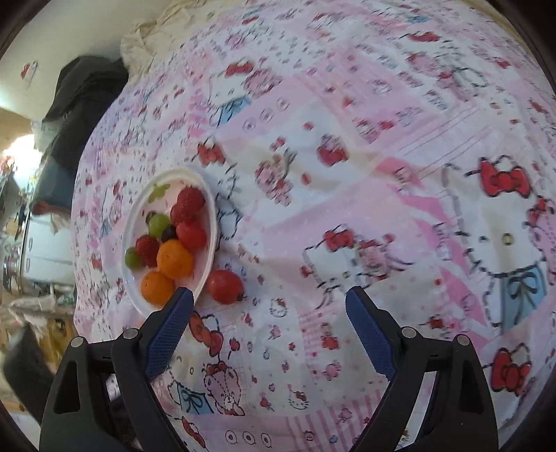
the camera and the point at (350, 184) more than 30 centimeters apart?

No.

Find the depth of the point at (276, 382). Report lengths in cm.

15 centimeters.

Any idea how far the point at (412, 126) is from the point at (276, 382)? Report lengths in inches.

10 inches.

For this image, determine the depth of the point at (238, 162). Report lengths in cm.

22 centimeters.

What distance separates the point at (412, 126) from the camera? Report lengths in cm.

13 centimeters.

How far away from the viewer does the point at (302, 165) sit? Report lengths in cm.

18 centimeters.

